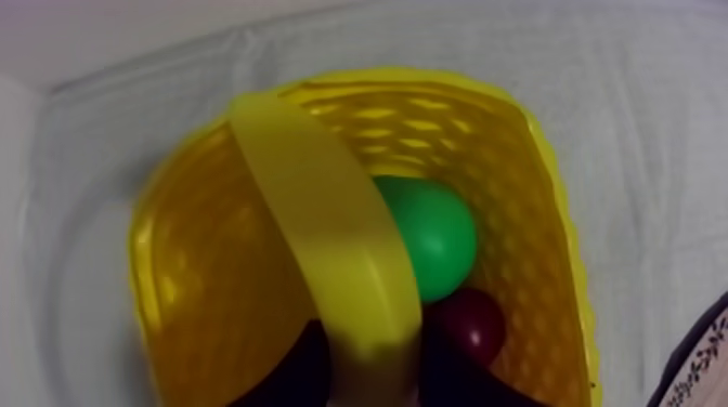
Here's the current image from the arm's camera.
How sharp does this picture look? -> Rather soft and blurry
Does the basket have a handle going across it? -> Yes, a wide band arches over the basket.
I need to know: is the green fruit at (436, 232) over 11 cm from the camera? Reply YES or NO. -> YES
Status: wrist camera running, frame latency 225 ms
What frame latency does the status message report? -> 225 ms
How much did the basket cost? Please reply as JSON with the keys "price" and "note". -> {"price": null, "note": "The photo can't tell me what the basket cost."}
